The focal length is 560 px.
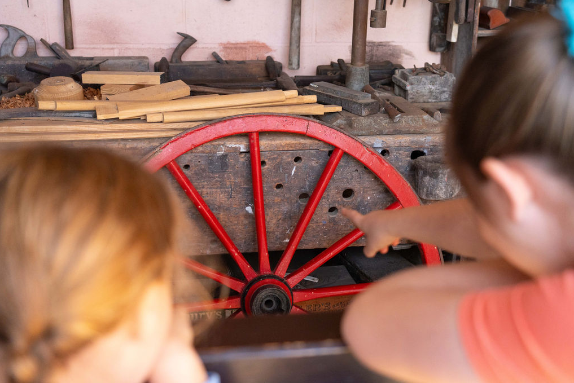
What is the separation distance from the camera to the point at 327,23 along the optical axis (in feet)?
10.8

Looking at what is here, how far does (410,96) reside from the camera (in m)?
2.43

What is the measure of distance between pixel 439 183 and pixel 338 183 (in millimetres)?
352

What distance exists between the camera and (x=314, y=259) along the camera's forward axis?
6.66ft

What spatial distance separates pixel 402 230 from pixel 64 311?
666 millimetres

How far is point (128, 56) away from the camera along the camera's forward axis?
2996 mm

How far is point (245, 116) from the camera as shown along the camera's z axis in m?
1.85

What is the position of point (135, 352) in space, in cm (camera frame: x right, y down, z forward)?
(-18, 19, 65)

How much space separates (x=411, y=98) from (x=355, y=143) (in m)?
0.66

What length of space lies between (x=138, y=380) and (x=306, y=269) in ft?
4.42

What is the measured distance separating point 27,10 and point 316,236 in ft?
7.06

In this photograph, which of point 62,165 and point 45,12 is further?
point 45,12

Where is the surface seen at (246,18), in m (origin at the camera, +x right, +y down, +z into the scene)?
(-0.23, -1.01, 3.27)

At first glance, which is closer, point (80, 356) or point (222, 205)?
point (80, 356)

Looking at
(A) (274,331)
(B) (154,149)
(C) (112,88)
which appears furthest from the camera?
(C) (112,88)

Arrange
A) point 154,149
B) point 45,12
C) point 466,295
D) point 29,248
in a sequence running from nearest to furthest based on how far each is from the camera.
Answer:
point 29,248 < point 466,295 < point 154,149 < point 45,12

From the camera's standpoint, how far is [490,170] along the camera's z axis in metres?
0.59

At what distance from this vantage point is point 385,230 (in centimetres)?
108

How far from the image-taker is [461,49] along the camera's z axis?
2.92 meters

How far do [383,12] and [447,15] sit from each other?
0.98 meters

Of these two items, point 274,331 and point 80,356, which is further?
point 274,331

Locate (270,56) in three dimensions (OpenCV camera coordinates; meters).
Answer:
(-0.09, -0.77, 3.19)

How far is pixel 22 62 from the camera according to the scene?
2.87 m
